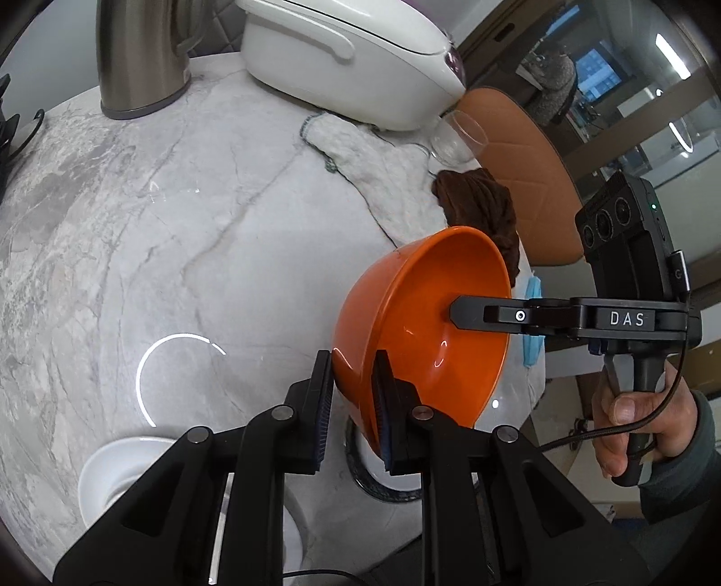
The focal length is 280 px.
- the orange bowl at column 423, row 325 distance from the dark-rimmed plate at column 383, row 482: 16.0cm
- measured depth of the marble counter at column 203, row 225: 26.5cm
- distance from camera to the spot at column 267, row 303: 27.4cm
